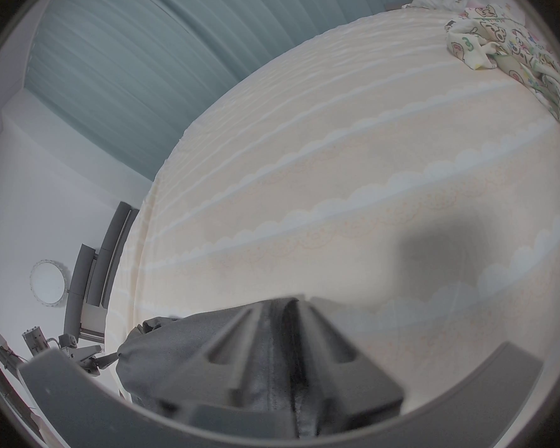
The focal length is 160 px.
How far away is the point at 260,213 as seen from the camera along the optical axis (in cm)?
15.8

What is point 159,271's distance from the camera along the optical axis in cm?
23.9

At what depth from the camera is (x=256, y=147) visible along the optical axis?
0.221 meters

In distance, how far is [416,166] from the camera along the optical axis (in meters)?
0.092

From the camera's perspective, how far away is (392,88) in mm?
130

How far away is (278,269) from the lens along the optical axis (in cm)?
12.1

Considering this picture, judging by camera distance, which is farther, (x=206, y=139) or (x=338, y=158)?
(x=206, y=139)

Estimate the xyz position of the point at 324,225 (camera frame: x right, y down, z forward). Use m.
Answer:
(0.032, 0.001, 0.116)

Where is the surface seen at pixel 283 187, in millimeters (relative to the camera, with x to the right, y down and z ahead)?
(3, -35, 155)

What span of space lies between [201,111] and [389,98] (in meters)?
1.571

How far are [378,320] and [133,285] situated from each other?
1.522 feet

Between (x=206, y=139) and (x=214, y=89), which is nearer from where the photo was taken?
(x=206, y=139)

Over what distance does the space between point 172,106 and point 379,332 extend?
1.796 meters

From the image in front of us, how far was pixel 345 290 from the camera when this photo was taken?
90mm

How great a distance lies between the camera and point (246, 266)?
0.140 meters

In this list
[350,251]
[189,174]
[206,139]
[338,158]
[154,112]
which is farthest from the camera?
[154,112]

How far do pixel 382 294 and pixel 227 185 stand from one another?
214mm

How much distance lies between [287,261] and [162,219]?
1.204 ft

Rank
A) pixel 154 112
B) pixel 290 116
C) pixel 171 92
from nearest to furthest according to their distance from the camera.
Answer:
pixel 290 116
pixel 171 92
pixel 154 112

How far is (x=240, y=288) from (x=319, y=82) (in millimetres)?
326

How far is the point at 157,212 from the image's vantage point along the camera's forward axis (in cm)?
39.6

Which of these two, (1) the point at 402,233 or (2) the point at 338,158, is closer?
(1) the point at 402,233

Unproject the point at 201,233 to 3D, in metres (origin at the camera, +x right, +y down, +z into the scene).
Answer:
(-0.106, 0.013, 0.206)
